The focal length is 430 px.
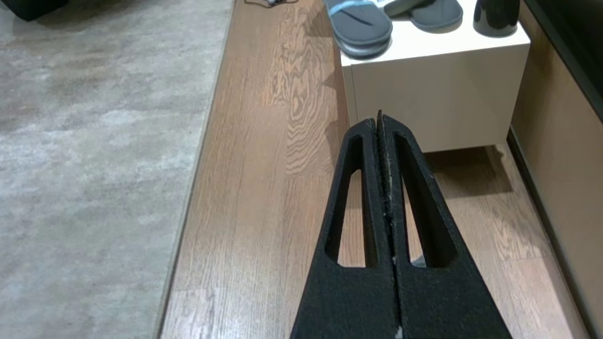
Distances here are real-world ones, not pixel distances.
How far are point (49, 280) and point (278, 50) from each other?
102.0 centimetres

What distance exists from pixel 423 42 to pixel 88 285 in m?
0.974

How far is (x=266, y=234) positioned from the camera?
1.107 metres

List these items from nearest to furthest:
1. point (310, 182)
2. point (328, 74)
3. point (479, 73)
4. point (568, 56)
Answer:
point (568, 56) < point (479, 73) < point (310, 182) < point (328, 74)

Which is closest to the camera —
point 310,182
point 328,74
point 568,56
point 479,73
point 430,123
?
point 568,56

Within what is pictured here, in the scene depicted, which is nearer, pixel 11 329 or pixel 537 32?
pixel 537 32

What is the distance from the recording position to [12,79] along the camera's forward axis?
1746mm

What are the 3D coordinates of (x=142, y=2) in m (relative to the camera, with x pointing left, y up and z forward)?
(0.730, 0.774, 1.993)

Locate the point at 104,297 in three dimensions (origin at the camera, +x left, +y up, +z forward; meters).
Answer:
(0.466, -0.301, 1.072)

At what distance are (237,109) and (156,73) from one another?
1.345 ft

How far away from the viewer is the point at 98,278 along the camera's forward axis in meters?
1.107

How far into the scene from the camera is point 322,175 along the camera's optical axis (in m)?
1.194

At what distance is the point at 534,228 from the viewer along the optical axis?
39.00 inches

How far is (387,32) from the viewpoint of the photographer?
83.8 cm

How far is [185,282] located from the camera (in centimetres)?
106.4

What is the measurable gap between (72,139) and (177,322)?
78.9 centimetres

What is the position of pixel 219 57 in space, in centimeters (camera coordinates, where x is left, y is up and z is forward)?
(31.2, 42.8, 163.0)

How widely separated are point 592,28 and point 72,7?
2.159m

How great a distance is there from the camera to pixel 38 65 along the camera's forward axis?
5.847 feet

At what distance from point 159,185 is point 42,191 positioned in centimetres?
36.1

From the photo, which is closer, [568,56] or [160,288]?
[568,56]

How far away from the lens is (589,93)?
707mm
